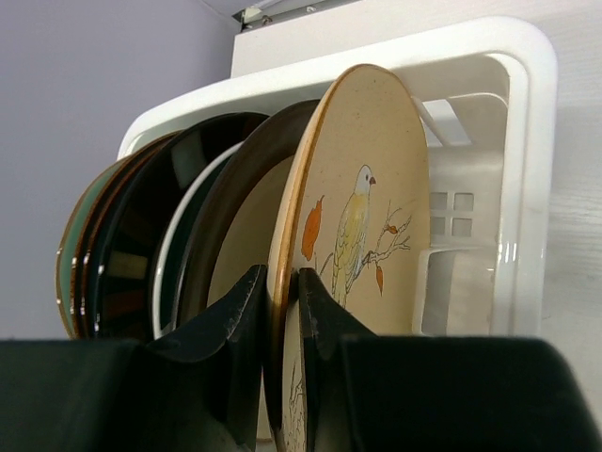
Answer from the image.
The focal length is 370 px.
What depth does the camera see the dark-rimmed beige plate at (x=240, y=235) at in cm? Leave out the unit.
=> 15.9
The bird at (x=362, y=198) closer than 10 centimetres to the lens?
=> No
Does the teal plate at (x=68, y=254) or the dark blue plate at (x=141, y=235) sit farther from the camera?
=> teal plate
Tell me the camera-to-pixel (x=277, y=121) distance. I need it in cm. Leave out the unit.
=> 16.5
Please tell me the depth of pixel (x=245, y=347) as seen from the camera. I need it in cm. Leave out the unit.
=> 8.5
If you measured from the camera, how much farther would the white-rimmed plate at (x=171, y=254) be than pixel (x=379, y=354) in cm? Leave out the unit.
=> 15.0
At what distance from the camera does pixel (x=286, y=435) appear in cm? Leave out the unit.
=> 11.6
